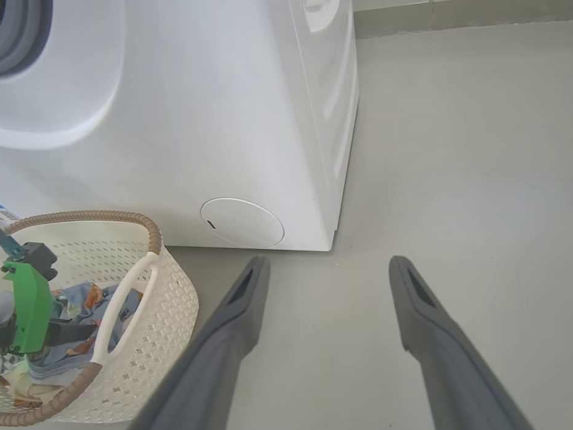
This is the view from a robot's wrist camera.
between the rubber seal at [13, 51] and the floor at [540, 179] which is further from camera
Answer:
floor
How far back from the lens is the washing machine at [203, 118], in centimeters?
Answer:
25.1
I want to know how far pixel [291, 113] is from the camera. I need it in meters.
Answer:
0.227
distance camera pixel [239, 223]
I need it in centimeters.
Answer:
36.5
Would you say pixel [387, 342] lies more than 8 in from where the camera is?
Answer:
yes
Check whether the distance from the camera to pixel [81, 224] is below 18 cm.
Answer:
no
